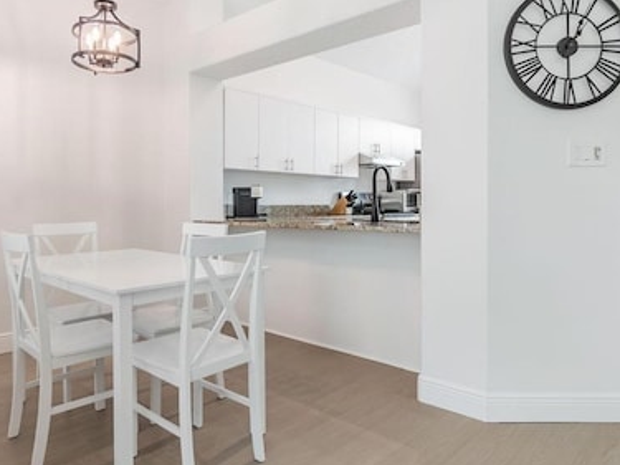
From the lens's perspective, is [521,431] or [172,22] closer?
[521,431]

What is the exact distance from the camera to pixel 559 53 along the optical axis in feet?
7.93

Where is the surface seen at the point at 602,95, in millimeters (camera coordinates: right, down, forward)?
(1324, -634, 2400)

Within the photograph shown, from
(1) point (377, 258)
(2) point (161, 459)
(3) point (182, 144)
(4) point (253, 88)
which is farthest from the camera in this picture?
(4) point (253, 88)

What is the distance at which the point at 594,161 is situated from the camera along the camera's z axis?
96.1 inches

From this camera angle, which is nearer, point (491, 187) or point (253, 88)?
point (491, 187)

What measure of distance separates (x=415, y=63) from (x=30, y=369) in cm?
582

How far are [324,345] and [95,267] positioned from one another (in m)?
1.87

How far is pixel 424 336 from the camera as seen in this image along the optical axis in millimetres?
2717

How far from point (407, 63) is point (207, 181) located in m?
3.76

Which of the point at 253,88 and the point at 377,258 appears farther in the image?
the point at 253,88

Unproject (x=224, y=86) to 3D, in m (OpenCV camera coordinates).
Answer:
(-0.77, -1.29, 4.23)

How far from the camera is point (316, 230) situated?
3.56 meters

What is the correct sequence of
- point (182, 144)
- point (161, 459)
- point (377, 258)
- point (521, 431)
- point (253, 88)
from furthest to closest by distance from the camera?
point (253, 88)
point (182, 144)
point (377, 258)
point (521, 431)
point (161, 459)

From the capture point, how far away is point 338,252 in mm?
3496

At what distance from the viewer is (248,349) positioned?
2063 mm

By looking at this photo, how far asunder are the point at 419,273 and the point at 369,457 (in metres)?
1.29

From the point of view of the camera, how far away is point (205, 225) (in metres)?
2.88

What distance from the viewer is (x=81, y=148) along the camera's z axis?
11.8 feet

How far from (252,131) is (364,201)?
213cm

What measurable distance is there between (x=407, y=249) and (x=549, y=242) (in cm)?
86

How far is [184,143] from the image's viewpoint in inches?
156

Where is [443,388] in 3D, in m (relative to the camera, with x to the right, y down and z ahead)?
(0.67, 0.79, 2.62)
